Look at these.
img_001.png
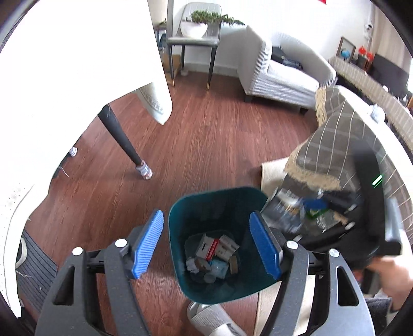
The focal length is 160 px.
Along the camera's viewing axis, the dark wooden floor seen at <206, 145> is 807 millimeters out.
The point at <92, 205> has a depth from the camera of 548 millimeters.
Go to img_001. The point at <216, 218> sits 462 millimeters from the camera.
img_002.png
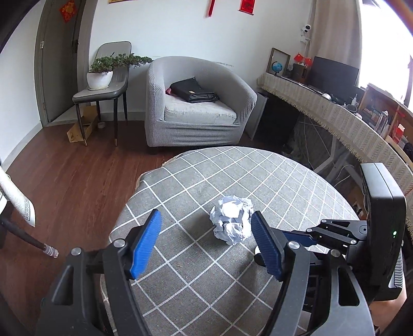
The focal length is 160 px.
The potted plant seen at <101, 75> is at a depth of 804 millimeters.
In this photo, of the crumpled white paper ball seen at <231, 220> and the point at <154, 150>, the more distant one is the point at <154, 150>.
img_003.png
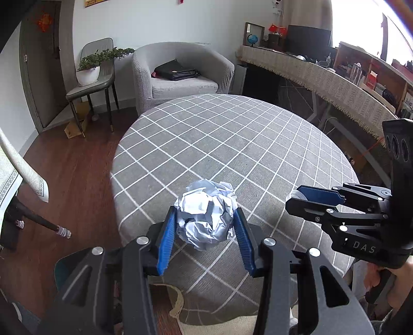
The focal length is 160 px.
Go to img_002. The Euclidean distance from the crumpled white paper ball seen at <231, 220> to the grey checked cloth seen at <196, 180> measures 96 millimeters.
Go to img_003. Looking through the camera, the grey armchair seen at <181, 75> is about 1033 millimeters away.
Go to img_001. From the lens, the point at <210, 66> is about 1042 millimeters away.
